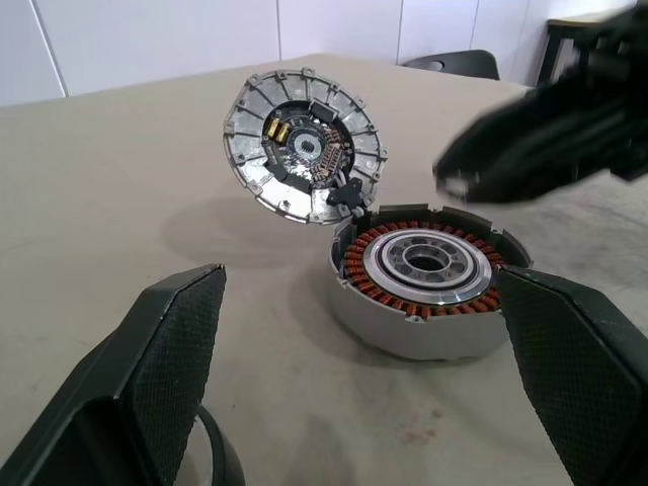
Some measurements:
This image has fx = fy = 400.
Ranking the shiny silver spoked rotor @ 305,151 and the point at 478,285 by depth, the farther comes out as the shiny silver spoked rotor @ 305,151.
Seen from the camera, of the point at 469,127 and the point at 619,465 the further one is the point at 469,127.
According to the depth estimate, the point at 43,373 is 0.168 m from the camera.
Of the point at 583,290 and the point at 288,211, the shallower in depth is the point at 583,290.
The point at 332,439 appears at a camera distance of 0.143 m.
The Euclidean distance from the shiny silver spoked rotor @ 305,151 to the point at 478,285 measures 0.113 m.
